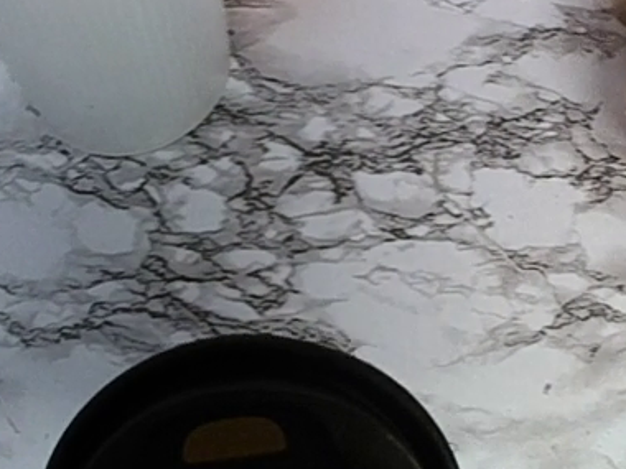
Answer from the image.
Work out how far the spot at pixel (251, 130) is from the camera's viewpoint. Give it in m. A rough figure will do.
0.26m.
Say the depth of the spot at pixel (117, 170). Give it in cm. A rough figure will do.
25cm.
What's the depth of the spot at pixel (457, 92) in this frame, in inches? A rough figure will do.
11in.
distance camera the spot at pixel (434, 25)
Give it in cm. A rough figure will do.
29cm.
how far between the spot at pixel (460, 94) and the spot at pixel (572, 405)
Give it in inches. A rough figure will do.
6in.
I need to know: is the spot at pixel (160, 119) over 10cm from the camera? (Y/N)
Y.
